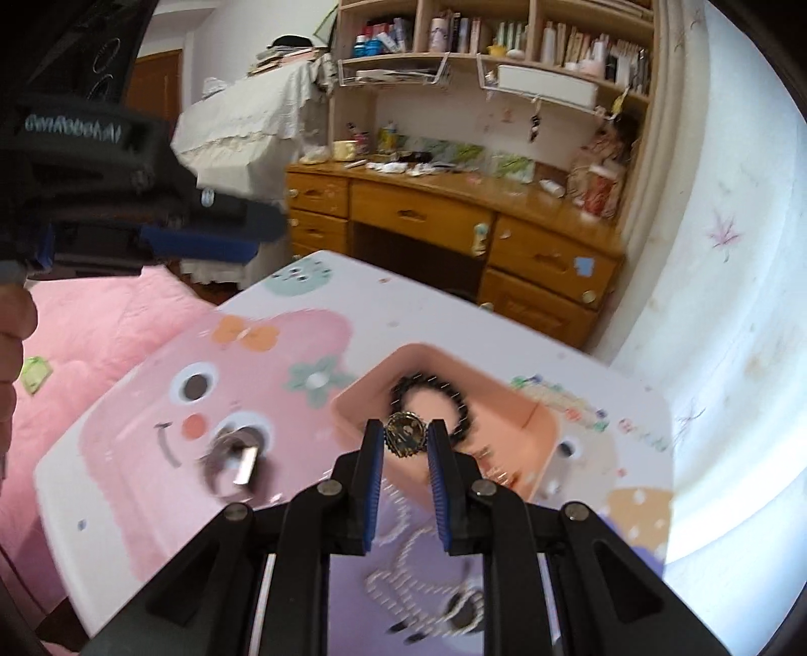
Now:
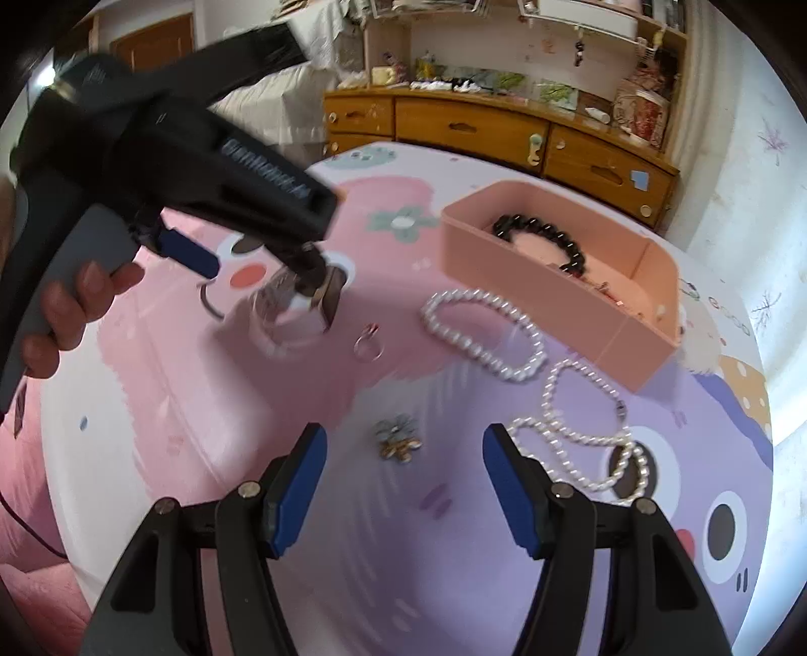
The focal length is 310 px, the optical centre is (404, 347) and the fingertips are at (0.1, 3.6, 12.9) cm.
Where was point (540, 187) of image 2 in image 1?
[441, 350]
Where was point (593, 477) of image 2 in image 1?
[433, 613]
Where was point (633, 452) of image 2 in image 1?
[471, 598]
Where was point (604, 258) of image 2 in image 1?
[499, 410]
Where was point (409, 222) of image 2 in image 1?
[322, 380]
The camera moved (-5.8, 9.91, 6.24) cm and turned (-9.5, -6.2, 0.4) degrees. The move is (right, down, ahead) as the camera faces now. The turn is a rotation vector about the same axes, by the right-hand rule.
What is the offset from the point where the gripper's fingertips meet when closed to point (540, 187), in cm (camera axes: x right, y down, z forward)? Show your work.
Match in image 1: (441, 350)
Lens distortion: too large to triangulate
Depth by eye ≈ 23.8 cm
Right of the camera ≈ 12.5 cm
Down from the camera ≈ -14.8 cm
From the fingertips = (right, down, depth) − fingertips = (12.5, -14.8, 23.8) − (0.1, 3.6, 12.9) = (12.4, -18.4, 10.9) cm
Between the fingers? no
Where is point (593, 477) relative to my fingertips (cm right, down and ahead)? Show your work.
Match in image 1: (433, 613)
Lens distortion: too large to triangulate
Depth by eye ≈ 13.0 cm
Right of the camera ≈ 9.9 cm
Down from the camera ≈ 6.8 cm
From the fingertips = (right, down, depth) − fingertips = (9.9, 6.8, 13.0) − (0.1, 3.6, 12.9) = (9.8, 3.2, 0.1) cm
Between the fingers? no
